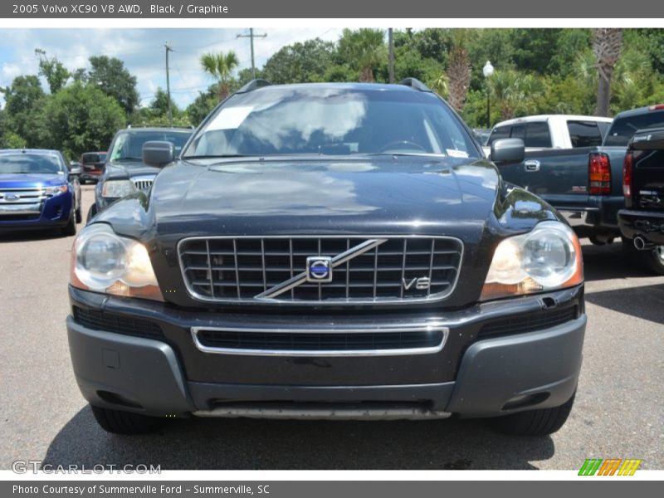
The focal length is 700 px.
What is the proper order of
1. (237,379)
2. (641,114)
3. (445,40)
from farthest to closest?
(445,40), (641,114), (237,379)

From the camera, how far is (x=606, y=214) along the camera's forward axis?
24.3ft

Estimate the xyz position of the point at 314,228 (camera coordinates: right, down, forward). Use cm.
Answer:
(-7, -8, 263)

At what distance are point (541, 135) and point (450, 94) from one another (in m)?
20.2

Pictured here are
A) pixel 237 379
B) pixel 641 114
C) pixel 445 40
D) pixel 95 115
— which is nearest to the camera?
pixel 237 379

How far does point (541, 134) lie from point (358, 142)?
8339 mm

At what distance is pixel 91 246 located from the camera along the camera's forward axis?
9.37 feet

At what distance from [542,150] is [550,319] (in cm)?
594

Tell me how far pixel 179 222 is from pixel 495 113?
49.3 metres

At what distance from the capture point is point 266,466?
3.10m

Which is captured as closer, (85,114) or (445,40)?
(85,114)

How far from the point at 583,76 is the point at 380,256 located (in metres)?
36.6

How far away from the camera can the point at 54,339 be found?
535 cm

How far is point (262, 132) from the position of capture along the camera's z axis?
4094mm

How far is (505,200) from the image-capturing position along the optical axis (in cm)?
308

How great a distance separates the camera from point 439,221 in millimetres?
2688

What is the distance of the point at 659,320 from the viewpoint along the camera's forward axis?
5766mm

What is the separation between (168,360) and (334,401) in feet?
2.11

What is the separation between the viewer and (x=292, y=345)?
2609 mm

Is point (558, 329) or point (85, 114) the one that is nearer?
point (558, 329)

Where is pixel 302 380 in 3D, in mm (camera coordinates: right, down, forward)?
(-109, 488, 2598)

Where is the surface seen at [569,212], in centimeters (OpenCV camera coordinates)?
(269, -41, 791)
